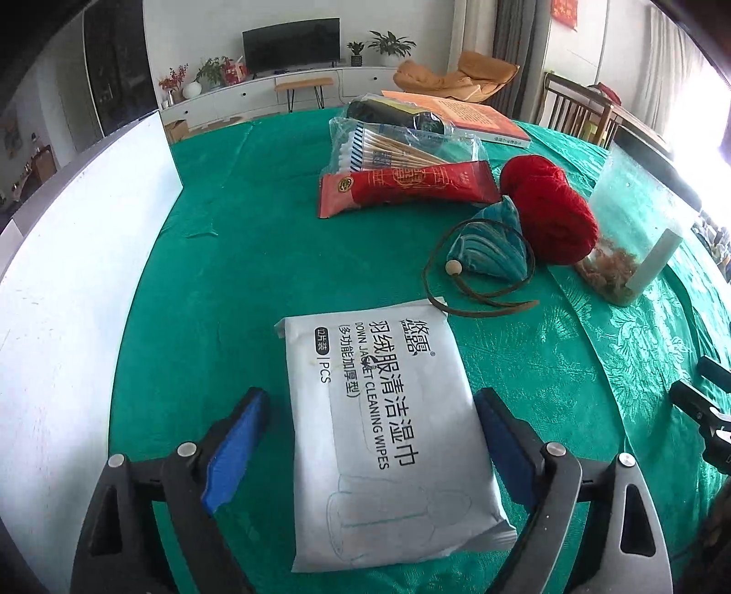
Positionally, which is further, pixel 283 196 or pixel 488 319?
pixel 283 196

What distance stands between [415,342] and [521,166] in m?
0.175

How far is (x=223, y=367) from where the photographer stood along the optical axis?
5.04 inches

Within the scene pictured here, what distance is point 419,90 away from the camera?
140.1cm

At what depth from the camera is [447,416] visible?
0.323 feet

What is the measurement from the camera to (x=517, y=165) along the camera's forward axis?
182 millimetres

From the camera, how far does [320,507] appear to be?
78mm

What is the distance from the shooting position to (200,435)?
0.107 m

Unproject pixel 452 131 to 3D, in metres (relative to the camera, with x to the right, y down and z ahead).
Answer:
(0.081, -0.179, 0.226)

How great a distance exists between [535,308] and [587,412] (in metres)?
0.072

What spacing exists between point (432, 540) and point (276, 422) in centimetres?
8.1

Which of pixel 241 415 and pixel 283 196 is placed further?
pixel 283 196

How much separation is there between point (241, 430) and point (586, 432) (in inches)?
6.43

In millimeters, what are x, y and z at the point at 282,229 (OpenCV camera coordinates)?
(-62, -61, 189)

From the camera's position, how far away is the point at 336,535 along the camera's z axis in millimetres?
72

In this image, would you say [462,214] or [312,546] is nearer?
[312,546]

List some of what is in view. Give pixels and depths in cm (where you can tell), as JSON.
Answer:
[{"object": "red packet", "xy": [406, 188], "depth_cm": 18.2}, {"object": "teal striped pouch", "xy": [488, 246], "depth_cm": 14.9}, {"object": "red yarn ball", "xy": [548, 210], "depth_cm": 14.3}, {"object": "green tablecloth", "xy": [228, 274], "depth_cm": 16.4}, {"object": "orange book", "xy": [462, 114], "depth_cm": 32.2}, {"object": "white board", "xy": [68, 283]}]

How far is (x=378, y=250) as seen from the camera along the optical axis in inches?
6.95
